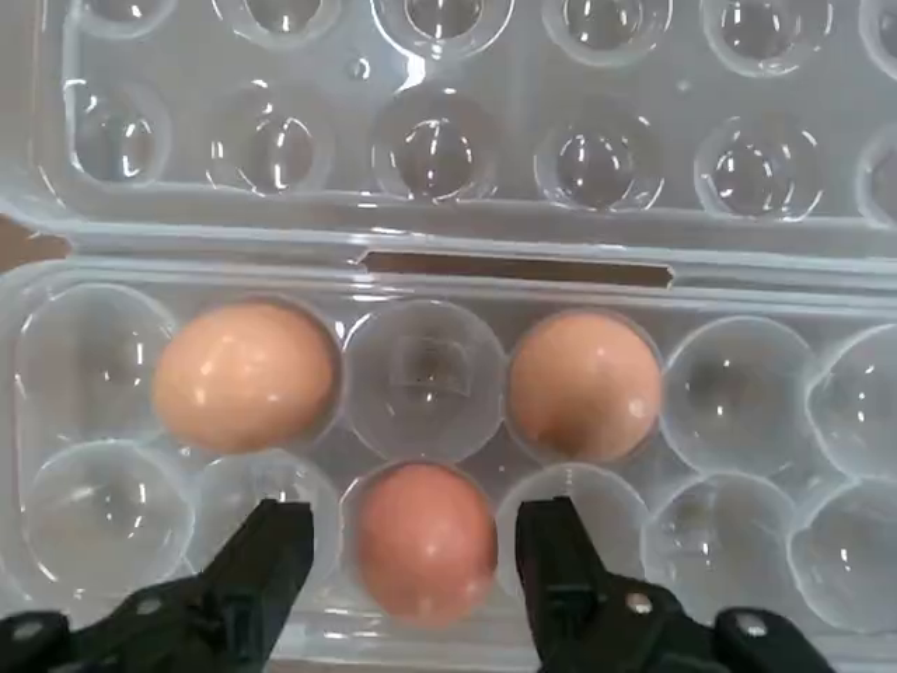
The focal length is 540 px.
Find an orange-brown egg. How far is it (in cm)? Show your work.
Position in the image: (583, 384)
Endpoints: (509, 377), (661, 394)
Size in the image = √((661 − 509)² + (394 − 377)²) = 153 px
Physical size ≈ 4.0 cm
Distance = focal length × physical size / size in the image = 540 × 4.0 / 153 = 14.1 cm
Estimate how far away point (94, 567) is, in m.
0.169
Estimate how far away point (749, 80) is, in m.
0.160
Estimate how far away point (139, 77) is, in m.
0.158
